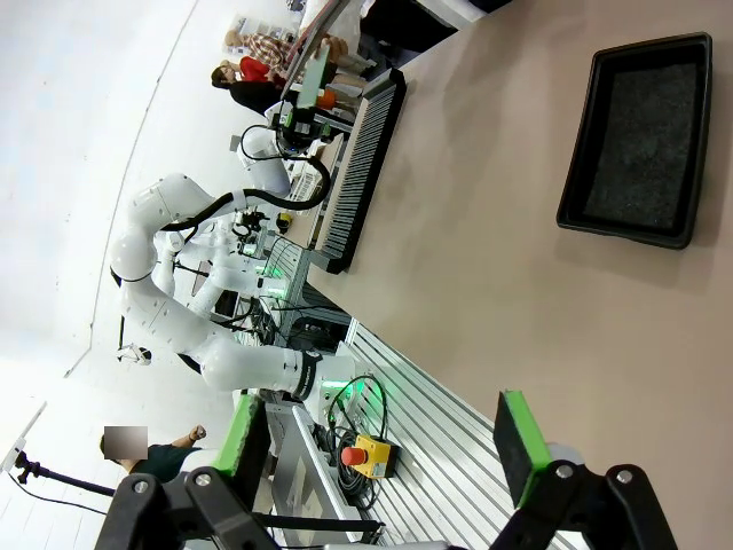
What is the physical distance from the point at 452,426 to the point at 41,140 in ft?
18.764

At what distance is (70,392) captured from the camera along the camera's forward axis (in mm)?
3539

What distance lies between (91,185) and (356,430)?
5.094m

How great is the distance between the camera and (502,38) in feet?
1.788

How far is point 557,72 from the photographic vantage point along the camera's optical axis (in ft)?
1.379

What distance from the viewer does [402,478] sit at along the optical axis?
753mm

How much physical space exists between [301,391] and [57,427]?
346.8cm

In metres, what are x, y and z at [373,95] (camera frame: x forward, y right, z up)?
(0.963, 0.014, 0.474)

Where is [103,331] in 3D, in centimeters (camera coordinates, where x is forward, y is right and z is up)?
(486.5, -365.8, -65.4)

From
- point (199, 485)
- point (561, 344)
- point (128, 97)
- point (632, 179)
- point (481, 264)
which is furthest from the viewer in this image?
point (128, 97)

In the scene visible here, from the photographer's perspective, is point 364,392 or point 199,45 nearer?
point 364,392

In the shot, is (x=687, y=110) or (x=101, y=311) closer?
(x=687, y=110)

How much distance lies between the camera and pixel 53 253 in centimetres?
429.8

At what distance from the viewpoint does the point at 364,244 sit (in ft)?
2.767

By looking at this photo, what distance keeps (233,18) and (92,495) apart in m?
5.439

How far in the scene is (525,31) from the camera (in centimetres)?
49.2

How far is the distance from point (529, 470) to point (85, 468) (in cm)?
378.8

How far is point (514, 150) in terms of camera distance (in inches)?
18.56

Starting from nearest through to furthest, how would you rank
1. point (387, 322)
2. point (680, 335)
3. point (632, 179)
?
point (680, 335) < point (632, 179) < point (387, 322)

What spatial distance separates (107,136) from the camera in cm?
421.4

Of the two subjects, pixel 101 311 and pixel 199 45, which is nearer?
pixel 199 45

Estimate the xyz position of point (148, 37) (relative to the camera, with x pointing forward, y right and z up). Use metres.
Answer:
(3.998, -2.765, 3.106)

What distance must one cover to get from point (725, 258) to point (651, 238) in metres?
0.062
